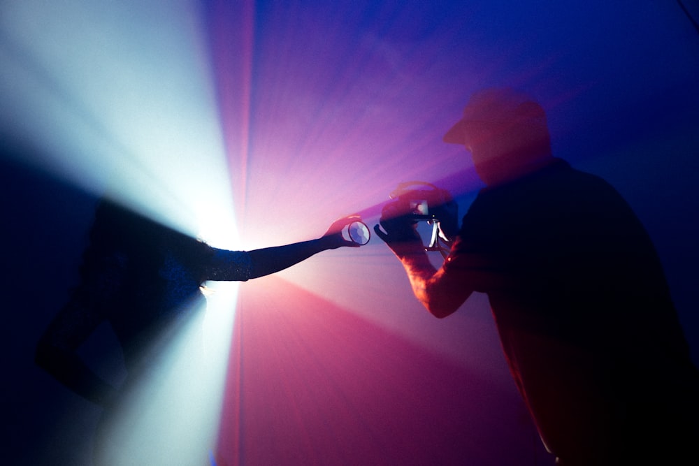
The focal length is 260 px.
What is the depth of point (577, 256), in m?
0.436
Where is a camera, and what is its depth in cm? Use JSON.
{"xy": [428, 209], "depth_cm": 68.3}
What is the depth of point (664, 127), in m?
0.819
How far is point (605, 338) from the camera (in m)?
0.411
